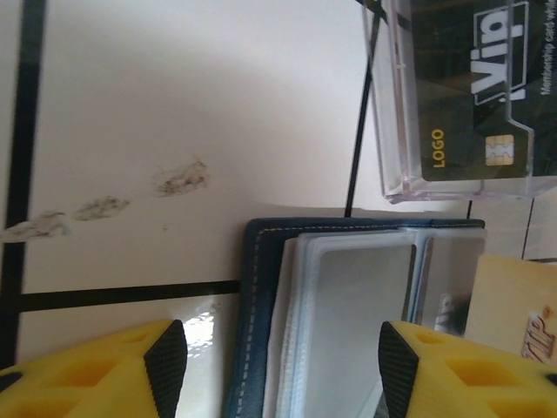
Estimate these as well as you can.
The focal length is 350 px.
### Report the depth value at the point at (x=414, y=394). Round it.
3 in.

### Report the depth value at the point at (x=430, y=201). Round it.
6 in.

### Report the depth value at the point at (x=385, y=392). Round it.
4 in.

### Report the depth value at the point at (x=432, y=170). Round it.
6 in.

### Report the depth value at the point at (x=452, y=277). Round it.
7 in.

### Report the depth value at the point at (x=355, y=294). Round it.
5 in.

